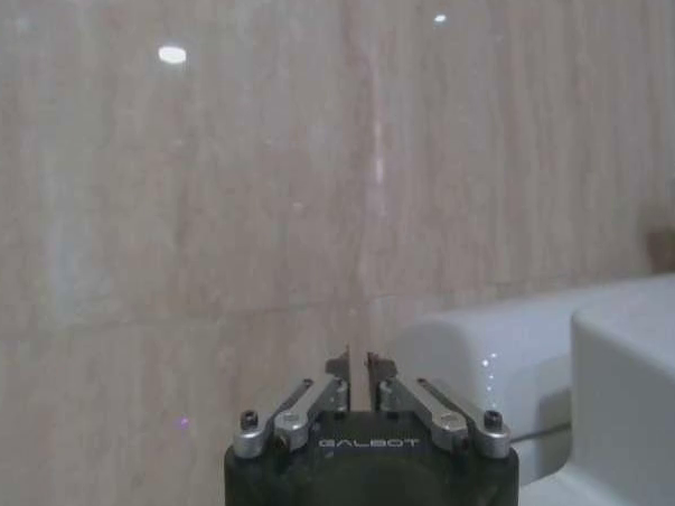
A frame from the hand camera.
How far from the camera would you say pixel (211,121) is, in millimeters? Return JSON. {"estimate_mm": 349}
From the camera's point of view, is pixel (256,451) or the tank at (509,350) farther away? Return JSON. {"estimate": "tank at (509,350)"}
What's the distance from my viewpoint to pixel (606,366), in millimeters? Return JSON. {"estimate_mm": 210}
